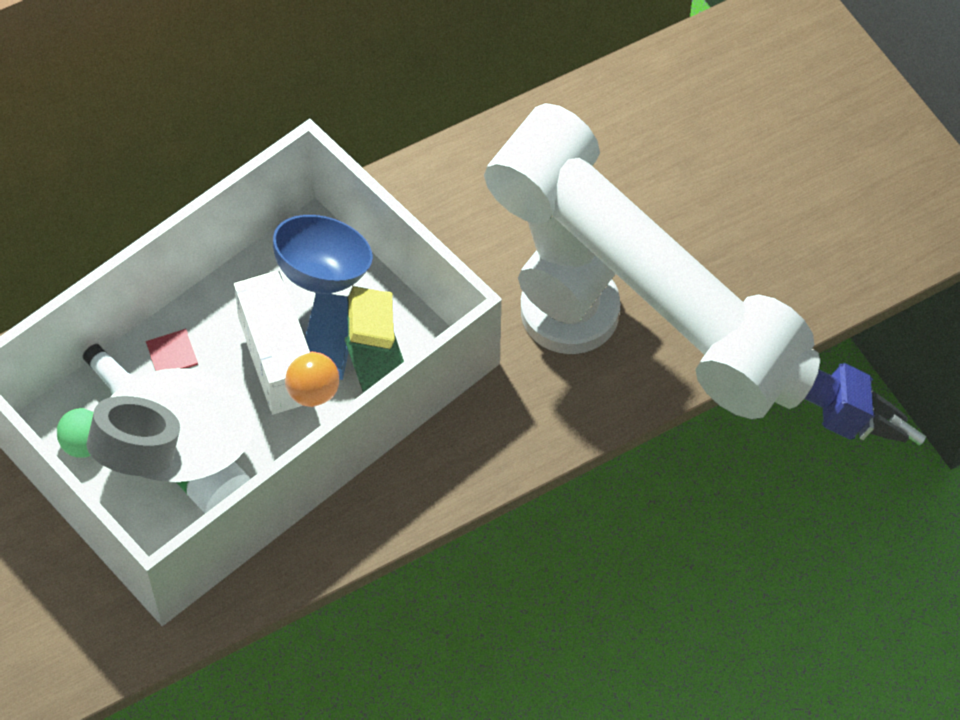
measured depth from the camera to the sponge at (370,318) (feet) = 10.4
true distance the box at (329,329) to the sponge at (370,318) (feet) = 0.4
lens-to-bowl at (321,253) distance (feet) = 10.7
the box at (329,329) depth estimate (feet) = 10.7
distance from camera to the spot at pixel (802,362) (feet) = 9.7
